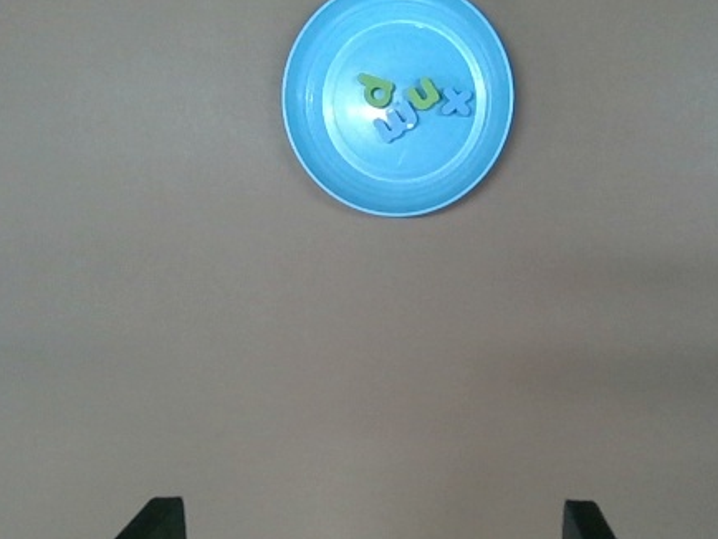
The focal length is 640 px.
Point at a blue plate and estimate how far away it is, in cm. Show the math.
Position in the image: (399, 96)
Edge pixels: (315, 14), (481, 180)
Apparent size = sqrt((481 - 315)**2 + (180 - 14)**2) = 235 px
Real size ~ 20.0 cm
Depth = focal length * real size / apparent size = 640 * 20.0 / 235 = 54.5 cm
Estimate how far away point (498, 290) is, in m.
0.598
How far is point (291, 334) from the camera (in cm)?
61.8
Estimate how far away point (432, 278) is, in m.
0.600
